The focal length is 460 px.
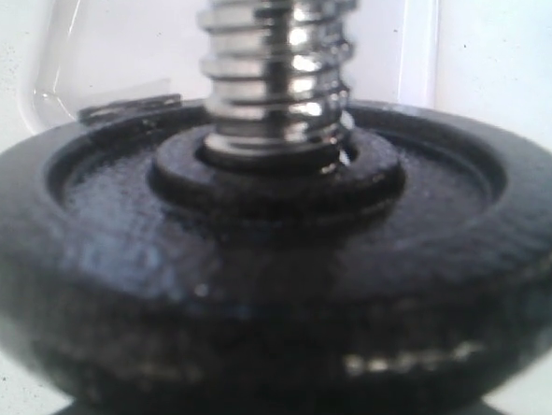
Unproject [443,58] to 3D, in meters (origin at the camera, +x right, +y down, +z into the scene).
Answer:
(0.089, -0.080, 0.245)

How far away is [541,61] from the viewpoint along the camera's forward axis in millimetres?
248

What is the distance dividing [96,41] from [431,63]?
0.173m

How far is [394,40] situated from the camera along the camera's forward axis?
0.797 ft

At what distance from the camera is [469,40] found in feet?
0.812

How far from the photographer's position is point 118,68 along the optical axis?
0.227 meters

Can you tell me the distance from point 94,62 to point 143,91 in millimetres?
28

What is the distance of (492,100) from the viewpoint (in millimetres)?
245

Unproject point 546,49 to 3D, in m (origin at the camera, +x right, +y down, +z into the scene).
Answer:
(0.146, -0.086, 0.249)

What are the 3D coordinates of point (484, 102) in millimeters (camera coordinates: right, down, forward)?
(110, -56, 244)

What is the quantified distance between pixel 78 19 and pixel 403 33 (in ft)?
0.553

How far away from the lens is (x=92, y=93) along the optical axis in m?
0.223

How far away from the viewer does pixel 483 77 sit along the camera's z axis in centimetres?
24.6

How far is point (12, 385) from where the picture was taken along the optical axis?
8.16 inches

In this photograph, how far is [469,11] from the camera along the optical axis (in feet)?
0.818

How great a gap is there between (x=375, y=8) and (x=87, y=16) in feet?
0.492
